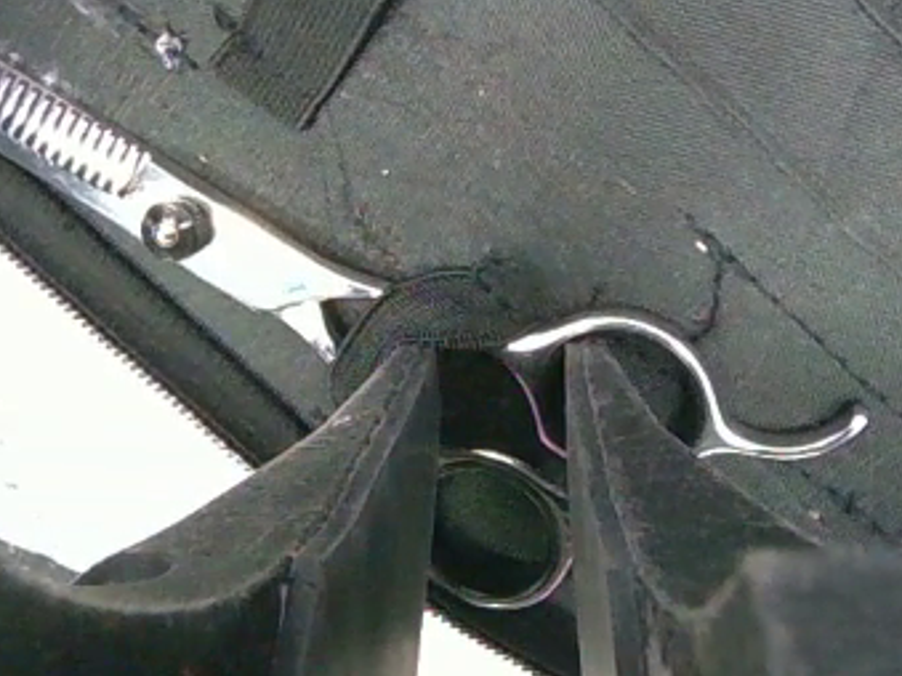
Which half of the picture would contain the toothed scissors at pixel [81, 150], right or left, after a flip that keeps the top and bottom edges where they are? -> right
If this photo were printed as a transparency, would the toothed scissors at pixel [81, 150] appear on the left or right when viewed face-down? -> right
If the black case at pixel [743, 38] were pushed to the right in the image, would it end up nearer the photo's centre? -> no
